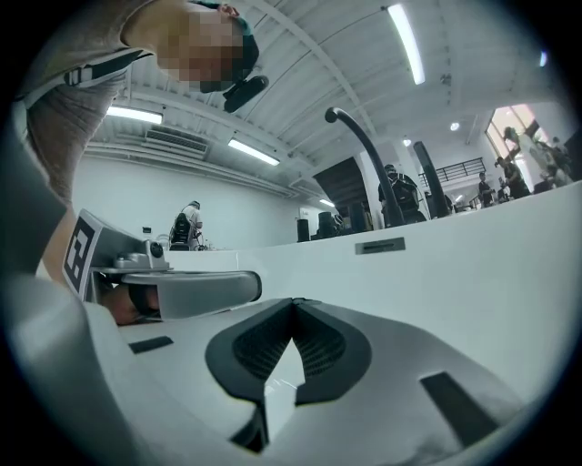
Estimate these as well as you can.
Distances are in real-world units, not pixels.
Quick check: how far is the spot at pixel (286,199) from the spot at pixel (190,157)? about 10.4 ft
Which is further off, the spot at pixel (230,158) or the spot at pixel (190,157)? the spot at pixel (230,158)
So how far away from us is the spot at pixel (272,119) in this picture? about 6.8 ft
